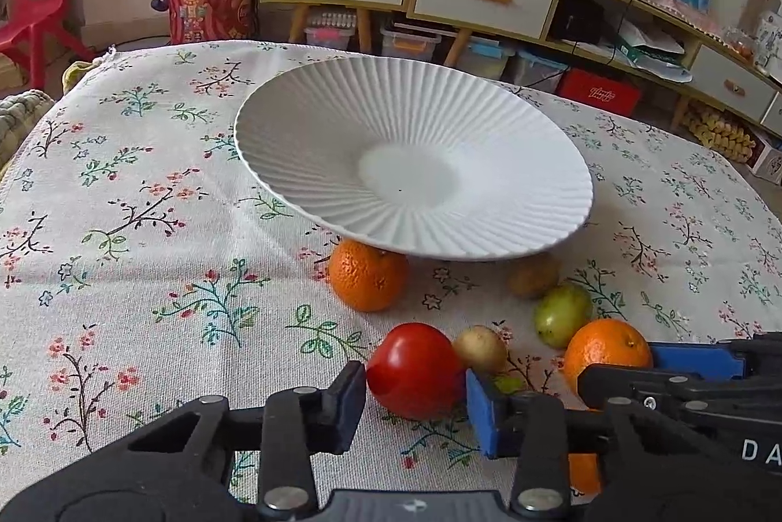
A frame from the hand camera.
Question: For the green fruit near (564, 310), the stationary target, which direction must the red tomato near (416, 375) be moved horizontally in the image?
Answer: right

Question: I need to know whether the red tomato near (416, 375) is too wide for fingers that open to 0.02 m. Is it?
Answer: yes

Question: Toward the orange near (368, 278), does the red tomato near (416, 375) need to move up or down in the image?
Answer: up

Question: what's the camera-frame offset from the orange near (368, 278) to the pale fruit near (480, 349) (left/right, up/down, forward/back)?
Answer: 0.046 m to the right / 0.028 m down / 0.012 m back

